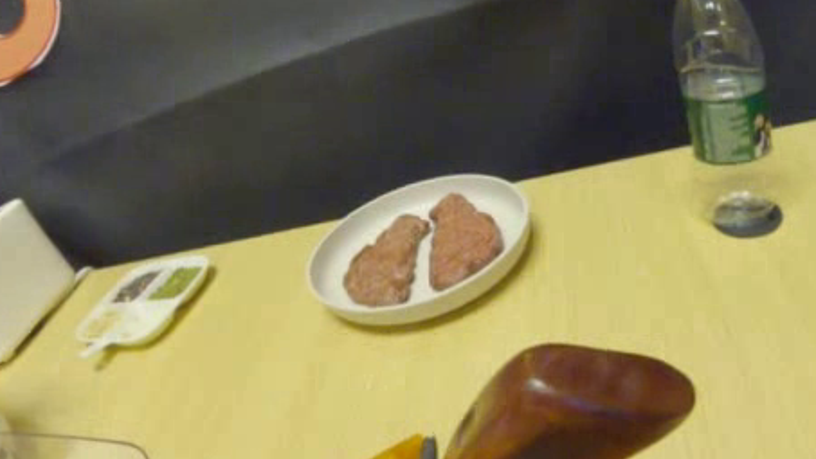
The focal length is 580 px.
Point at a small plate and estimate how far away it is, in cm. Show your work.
Position in the image: (490, 191)
Opposite edges: (314, 294), (528, 208)
Size in the image = sqrt((528 - 314)^2 + (294 - 208)^2) = 231 px
Real size: about 19.6 cm
Distance from the camera = focal length * real size / size in the image = 580 * 19.6 / 231 = 49.2 cm
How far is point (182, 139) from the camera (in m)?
0.682
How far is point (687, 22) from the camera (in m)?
0.335
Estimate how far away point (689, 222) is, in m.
0.419
